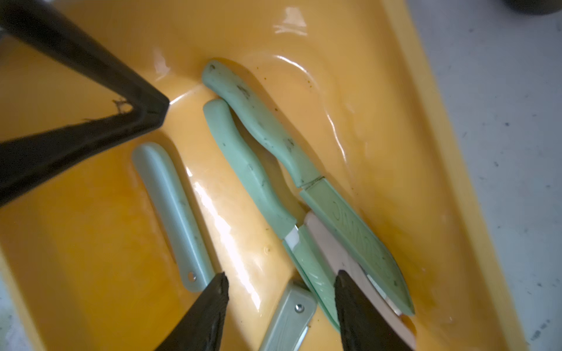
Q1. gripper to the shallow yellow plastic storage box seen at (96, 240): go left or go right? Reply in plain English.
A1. Left, as far as I can tell.

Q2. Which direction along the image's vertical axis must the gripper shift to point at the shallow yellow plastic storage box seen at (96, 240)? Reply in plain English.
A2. Shift up, then it points at the shallow yellow plastic storage box seen at (96, 240).

